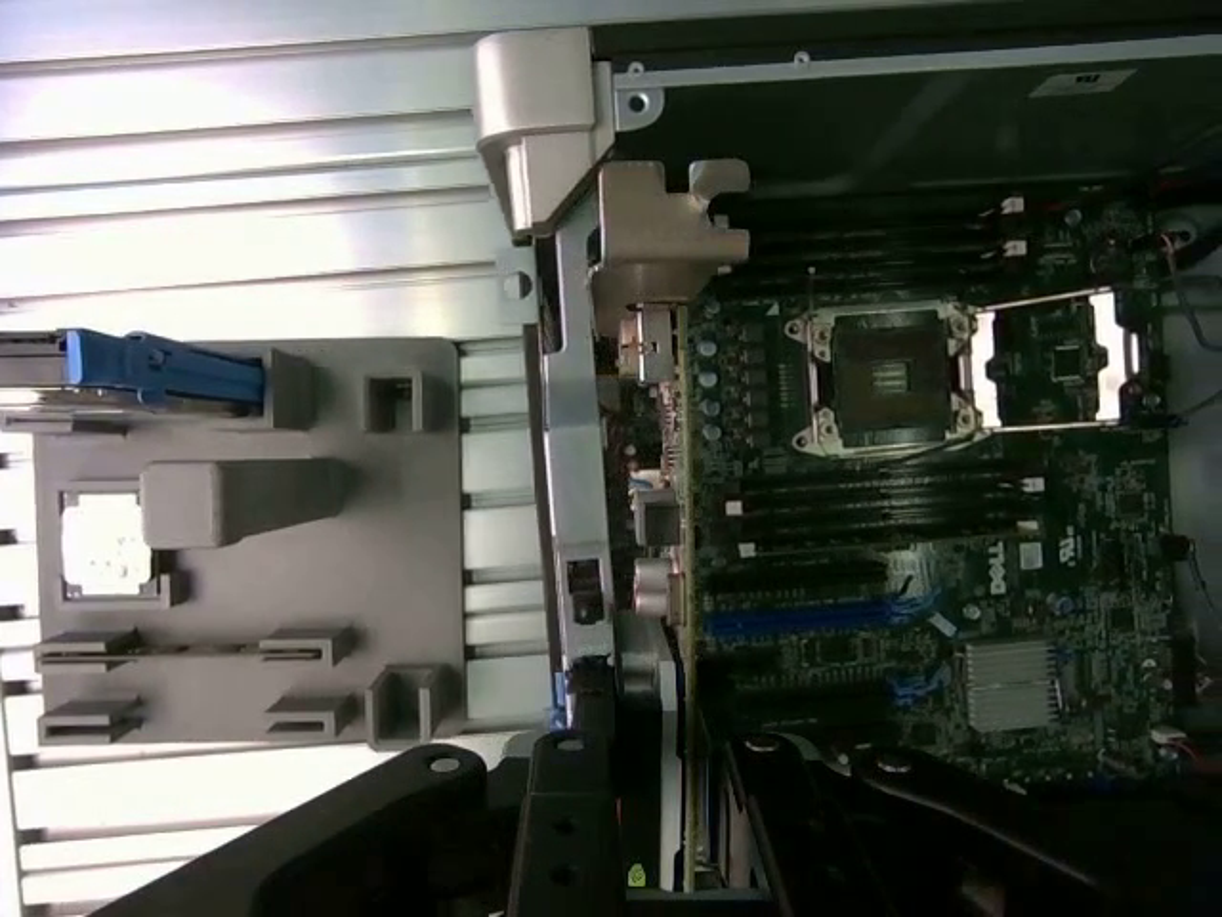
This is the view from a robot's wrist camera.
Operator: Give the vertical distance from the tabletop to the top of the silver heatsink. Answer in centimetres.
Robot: 1.5 centimeters.
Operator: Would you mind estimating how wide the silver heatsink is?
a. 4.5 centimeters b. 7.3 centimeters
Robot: a. 4.5 centimeters
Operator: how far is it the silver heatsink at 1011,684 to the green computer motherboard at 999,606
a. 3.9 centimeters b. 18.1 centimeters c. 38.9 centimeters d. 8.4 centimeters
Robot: a. 3.9 centimeters
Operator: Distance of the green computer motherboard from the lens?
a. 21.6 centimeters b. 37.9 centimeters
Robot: b. 37.9 centimeters
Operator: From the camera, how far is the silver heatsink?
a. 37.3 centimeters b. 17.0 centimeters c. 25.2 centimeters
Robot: a. 37.3 centimeters
